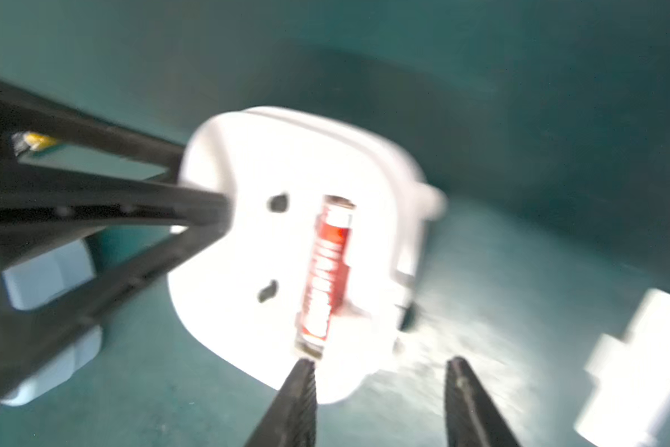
1. Does the hand's line of travel pass the battery at 325,282 at a distance of 1 in or less? Write 1 for yes and 0 for no.
1
